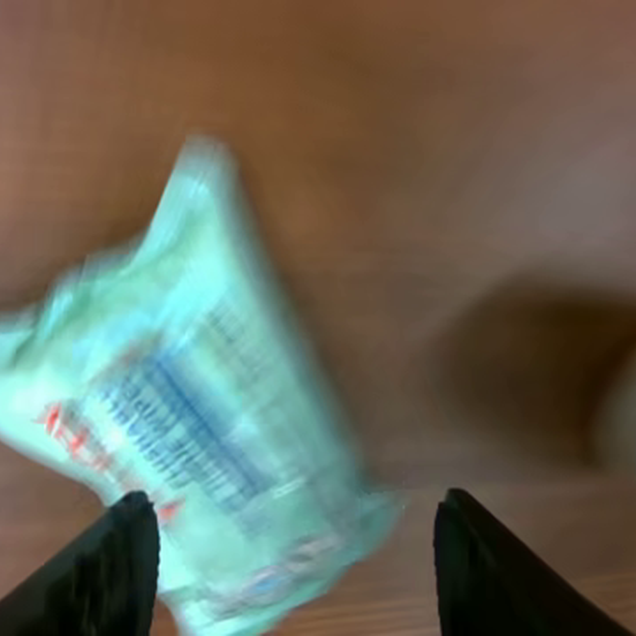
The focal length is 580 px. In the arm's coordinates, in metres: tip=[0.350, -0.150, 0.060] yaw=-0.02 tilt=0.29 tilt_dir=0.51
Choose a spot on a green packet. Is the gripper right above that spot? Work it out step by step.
Green packet: at (147, 382)
Where the gripper would land: (231, 358)
Offset right in the image ~ -0.023 m
Offset up in the image ~ 0.005 m, ignoring height (the point only appears below the landing spot because of the viewpoint)
Image right, in the arm's axes = (cos(yaw), sin(yaw)) = (cos(-0.02), sin(-0.02)) = (1.000, -0.020)
Image up, in the arm's axes = (-sin(yaw), cos(yaw)) = (0.020, 1.000)
Move = offset right * image right + offset up * image up = -0.023 * (1.000, -0.020) + 0.005 * (0.020, 1.000) = (-0.023, 0.005) m
Target = tip + move = (0.350, -0.150) + (-0.023, 0.005) = (0.327, -0.145) m
Length of the move = sqrt((-0.023)**2 + 0.005**2) = 0.024 m
Lined up (within 0.02 m)? 0.024 >= 0.02, so no
